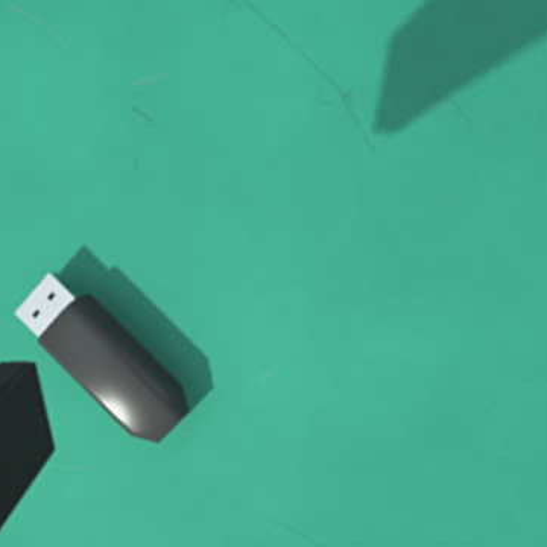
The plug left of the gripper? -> yes
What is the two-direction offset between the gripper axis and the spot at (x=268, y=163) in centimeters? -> left by 2.0 centimeters, up by 2.3 centimeters
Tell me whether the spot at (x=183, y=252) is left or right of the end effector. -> left
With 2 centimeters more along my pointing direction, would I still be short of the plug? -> yes
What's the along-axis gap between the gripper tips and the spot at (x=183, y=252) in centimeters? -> 6.1 centimeters
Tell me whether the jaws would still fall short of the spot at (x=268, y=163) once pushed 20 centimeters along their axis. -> no
